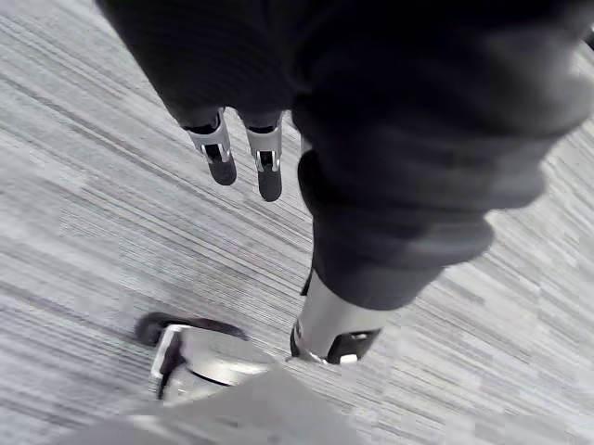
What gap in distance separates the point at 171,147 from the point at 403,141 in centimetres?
56.6

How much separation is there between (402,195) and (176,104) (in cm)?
9.0

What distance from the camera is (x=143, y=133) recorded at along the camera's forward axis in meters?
0.521

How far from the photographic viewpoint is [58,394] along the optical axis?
43.2cm

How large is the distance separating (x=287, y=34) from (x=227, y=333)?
537 mm

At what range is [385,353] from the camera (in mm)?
665

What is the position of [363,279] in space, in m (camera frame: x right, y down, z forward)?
(0.019, 0.015, 0.092)

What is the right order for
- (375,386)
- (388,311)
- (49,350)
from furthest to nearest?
1. (375,386)
2. (49,350)
3. (388,311)

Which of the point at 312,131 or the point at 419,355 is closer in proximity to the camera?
the point at 312,131

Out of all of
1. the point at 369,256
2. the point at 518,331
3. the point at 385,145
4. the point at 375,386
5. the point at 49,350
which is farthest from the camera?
the point at 518,331

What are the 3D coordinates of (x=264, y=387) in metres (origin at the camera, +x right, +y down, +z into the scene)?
(-0.035, 0.137, 0.255)

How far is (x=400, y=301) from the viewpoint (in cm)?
10.7

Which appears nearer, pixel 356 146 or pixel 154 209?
pixel 356 146

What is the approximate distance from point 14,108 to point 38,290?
0.300m

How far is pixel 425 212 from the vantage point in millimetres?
70

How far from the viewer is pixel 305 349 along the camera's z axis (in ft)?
0.574

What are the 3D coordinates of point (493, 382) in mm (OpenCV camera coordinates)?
(521, 408, 780)

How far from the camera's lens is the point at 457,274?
0.784 meters

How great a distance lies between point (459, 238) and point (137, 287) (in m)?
0.531

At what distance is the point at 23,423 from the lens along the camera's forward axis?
0.412m

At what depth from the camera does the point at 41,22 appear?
0.484 meters

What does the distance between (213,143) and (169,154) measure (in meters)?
0.434
